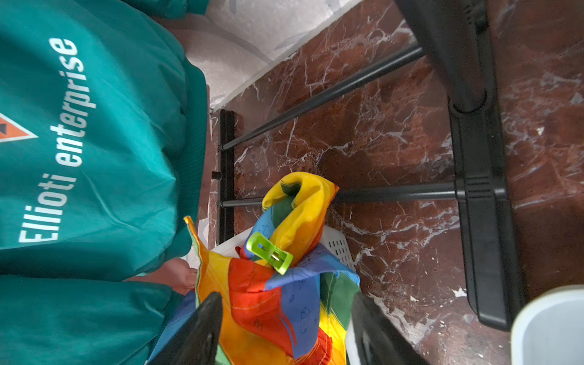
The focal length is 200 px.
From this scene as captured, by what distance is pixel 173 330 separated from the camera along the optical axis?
0.874ft

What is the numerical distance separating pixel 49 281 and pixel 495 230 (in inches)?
17.30

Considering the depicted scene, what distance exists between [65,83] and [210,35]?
1.097 feet

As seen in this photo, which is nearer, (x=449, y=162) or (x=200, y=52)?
(x=449, y=162)

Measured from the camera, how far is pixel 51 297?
210mm

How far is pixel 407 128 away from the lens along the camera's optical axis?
27.1 centimetres

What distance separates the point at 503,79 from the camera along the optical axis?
0.207 metres

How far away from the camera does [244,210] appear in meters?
0.562

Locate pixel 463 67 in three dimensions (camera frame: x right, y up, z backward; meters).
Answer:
(0.120, 0.072, -0.137)

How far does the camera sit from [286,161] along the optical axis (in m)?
0.446

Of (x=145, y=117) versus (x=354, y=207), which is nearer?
(x=145, y=117)

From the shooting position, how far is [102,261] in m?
0.254

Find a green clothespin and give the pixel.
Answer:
(269, 252)

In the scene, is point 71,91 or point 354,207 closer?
point 71,91

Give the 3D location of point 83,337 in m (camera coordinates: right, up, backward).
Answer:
(-0.216, -0.154, -0.219)

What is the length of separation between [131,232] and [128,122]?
4.87 inches

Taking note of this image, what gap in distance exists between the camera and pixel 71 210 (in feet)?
0.662

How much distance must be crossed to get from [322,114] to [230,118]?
1.180 ft
